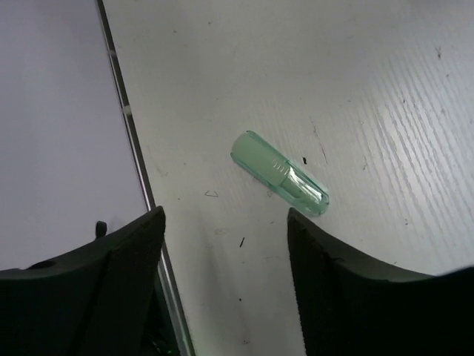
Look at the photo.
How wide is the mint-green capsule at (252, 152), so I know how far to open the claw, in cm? approx. 2.6 centimeters
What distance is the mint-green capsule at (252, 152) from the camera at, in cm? approx. 22.4 centimeters
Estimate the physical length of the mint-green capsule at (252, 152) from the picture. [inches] approx. 3.4 inches
